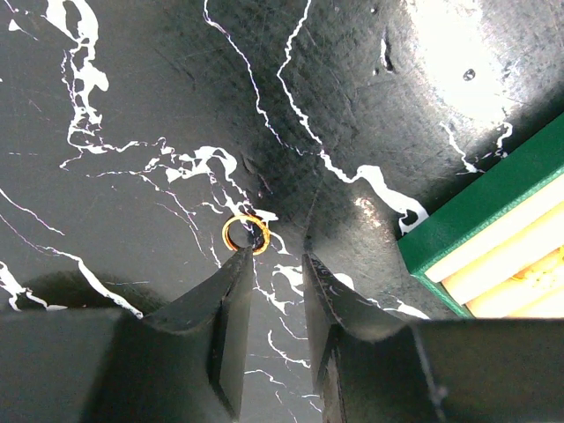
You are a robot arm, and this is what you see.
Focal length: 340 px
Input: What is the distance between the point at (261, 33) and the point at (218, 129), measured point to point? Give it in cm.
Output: 3.8 cm
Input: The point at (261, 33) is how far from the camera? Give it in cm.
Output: 11.7 cm
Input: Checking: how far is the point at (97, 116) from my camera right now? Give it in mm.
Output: 135 mm
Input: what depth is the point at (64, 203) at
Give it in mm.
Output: 156 mm
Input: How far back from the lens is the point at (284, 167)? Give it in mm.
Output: 139 mm
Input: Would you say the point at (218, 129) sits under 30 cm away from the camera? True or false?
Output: true
